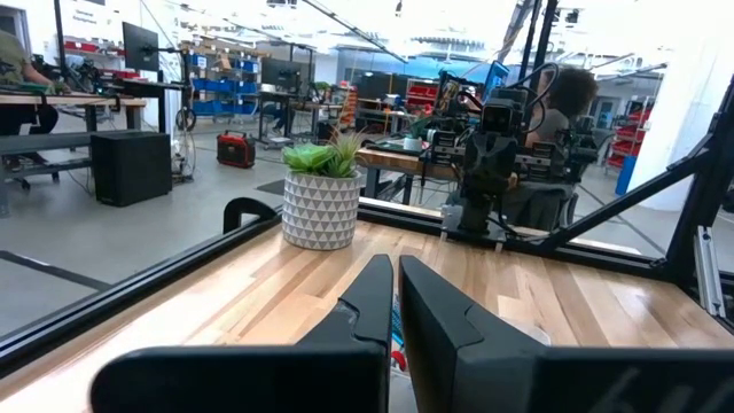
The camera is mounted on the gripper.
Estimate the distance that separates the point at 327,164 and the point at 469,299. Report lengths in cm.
56.4 cm
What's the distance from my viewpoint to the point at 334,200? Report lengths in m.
0.608 m
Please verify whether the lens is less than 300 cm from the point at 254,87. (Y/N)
N
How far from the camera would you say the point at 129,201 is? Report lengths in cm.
298.5 cm
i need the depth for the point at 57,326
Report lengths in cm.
34.4 cm
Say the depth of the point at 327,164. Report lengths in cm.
62.6 cm
